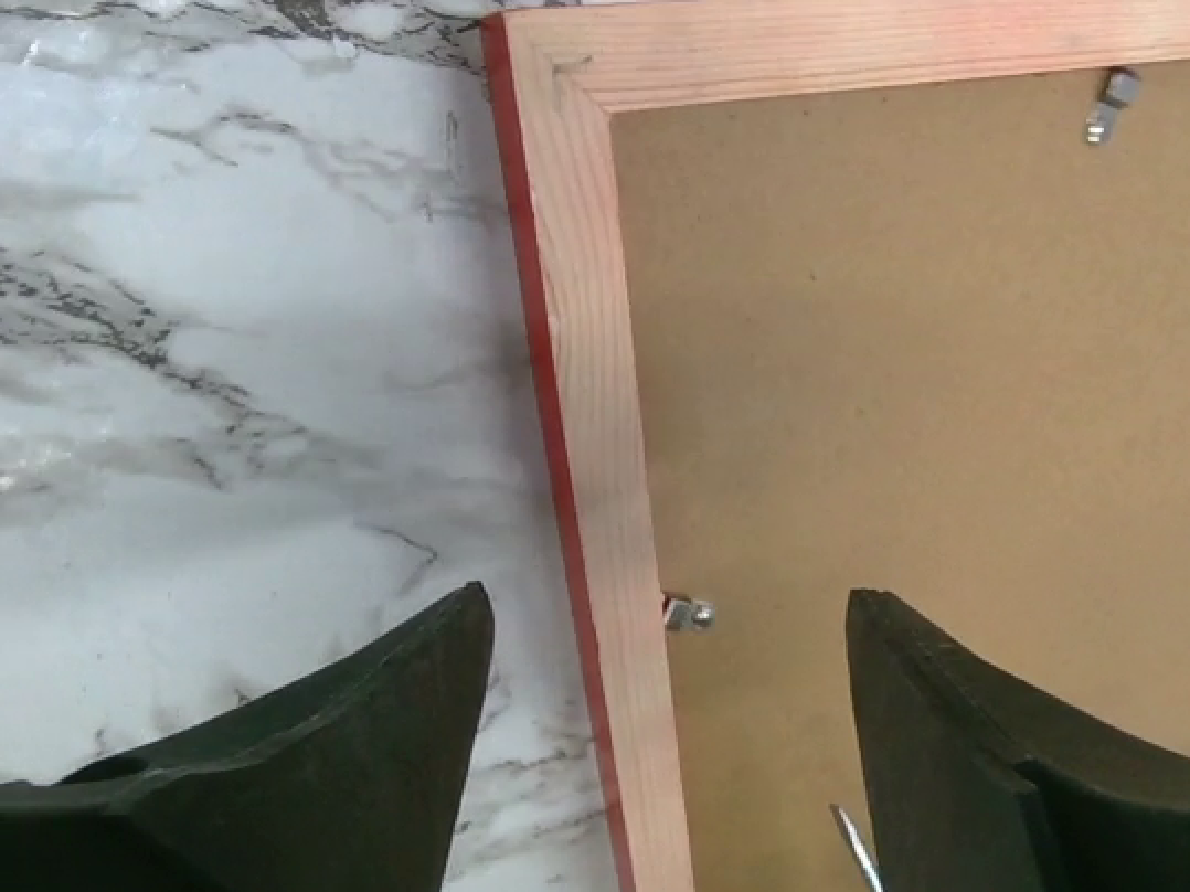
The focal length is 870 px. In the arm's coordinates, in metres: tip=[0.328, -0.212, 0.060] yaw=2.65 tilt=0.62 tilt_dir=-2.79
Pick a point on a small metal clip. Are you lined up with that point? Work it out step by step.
Small metal clip: at (1120, 87)
Spot straight below the gripper: (604, 528)
Offset right in the image ≈ 0.126 m
Offset up in the image ≈ 0.085 m
Image right, in the arm's axes = (cos(yaw), sin(yaw)) = (cos(2.65), sin(2.65)) = (-0.882, 0.472)
Image up, in the arm's axes = (-sin(yaw), cos(yaw)) = (-0.472, -0.882)
Move = offset right × image right + offset up × image up = 0.126 × (-0.882, 0.472) + 0.085 × (-0.472, -0.882) = (-0.151, -0.015) m
Goal = tip + move = (0.328, -0.212) + (-0.151, -0.015) = (0.177, -0.227) m
Length of the move = √((-0.151)² + (-0.015)²) = 0.152 m
Lined up (within 0.02 m)? 0.152 ≥ 0.02, so no
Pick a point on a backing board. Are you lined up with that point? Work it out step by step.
Backing board: at (1067, 394)
Spot straight below the gripper: (604, 528)
Offset right in the image ≈ 0.129 m
Offset up in the image ≈ 0.011 m
Image right, in the arm's axes = (cos(yaw), sin(yaw)) = (cos(2.65), sin(2.65)) = (-0.882, 0.472)
Image up, in the arm's axes = (-sin(yaw), cos(yaw)) = (-0.472, -0.882)
Move = offset right × image right + offset up × image up = 0.129 × (-0.882, 0.472) + 0.011 × (-0.472, -0.882) = (-0.119, 0.051) m
Goal = tip + move = (0.328, -0.212) + (-0.119, 0.051) = (0.209, -0.161) m
Length of the move = √((-0.119)² + 0.051²) = 0.129 m
Lined up (within 0.02 m)? 0.129 ≥ 0.02, so no
